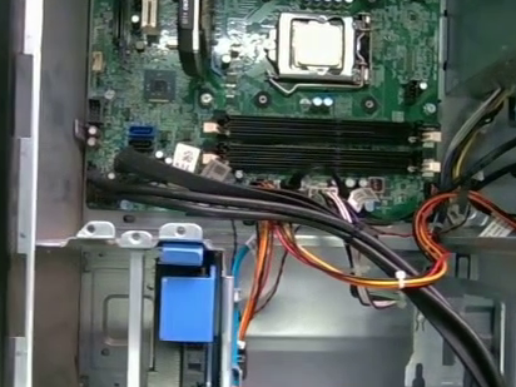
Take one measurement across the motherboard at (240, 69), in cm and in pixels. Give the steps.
Actual size ≈ 24.2 cm
Edge pixels: (91, 66), (437, 74)
Apparent size = √((437 - 91)² + (74 - 66)²) = 346 px
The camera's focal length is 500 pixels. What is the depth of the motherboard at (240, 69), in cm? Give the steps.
Distance = focal length × actual size / apparent size = 500 × 24.2 / 346 = 35.0 cm
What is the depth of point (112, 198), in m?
0.300
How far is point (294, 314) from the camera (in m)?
0.360
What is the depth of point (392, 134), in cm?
34.2
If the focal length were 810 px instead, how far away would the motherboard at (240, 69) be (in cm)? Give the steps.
Distance = focal length × actual size / apparent size = 810 × 24.2 / 346 = 56.7 cm
